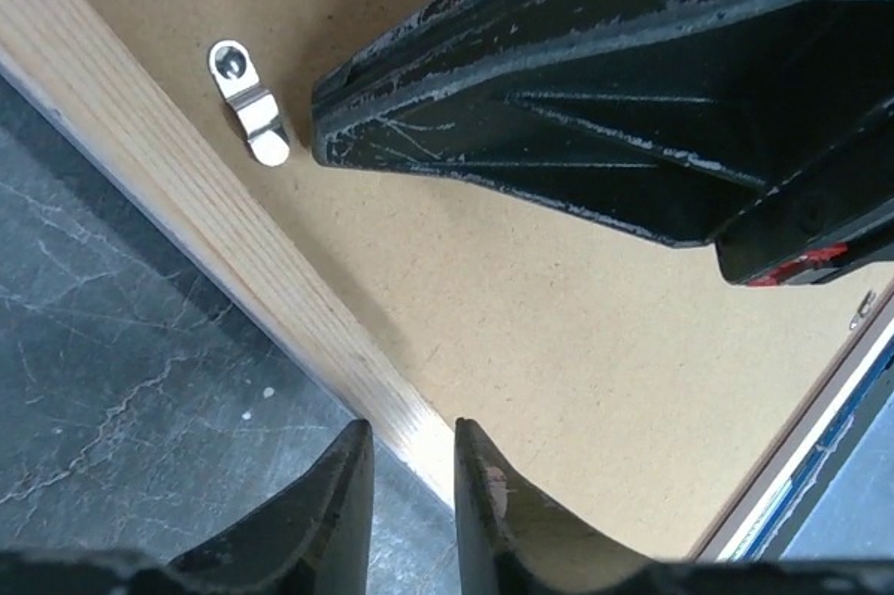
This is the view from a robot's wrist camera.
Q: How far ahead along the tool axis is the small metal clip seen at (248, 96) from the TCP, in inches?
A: About 1.1 inches.
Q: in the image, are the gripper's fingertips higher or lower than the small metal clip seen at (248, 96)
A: In the image, the gripper's fingertips appear lower than the small metal clip seen at (248, 96).
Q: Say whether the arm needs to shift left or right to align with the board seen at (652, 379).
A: I'm going with right.
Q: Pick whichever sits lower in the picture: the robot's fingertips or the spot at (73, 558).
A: In the picture, the spot at (73, 558) appears lower than the robot's fingertips.
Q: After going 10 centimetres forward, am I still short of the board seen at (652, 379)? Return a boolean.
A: False
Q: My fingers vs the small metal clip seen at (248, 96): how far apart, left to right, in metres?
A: It comes to 0.029 metres to the left.
